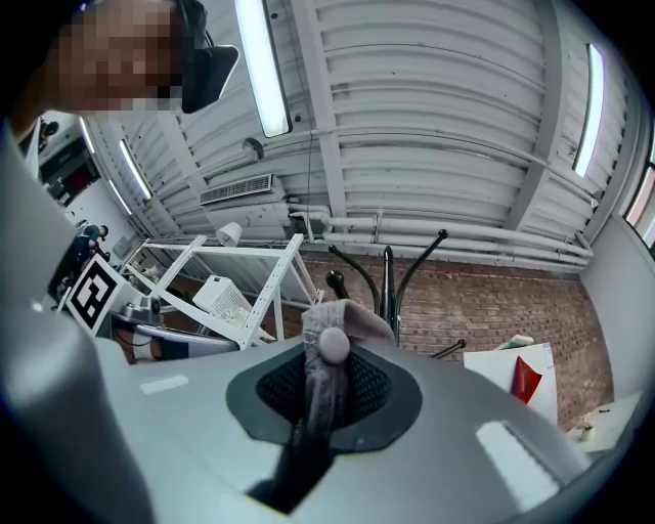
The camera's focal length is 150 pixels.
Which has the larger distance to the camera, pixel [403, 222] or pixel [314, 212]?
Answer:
Pixel [314, 212].
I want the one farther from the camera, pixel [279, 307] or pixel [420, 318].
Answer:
Pixel [420, 318].
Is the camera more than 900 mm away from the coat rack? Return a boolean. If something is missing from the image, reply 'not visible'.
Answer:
False
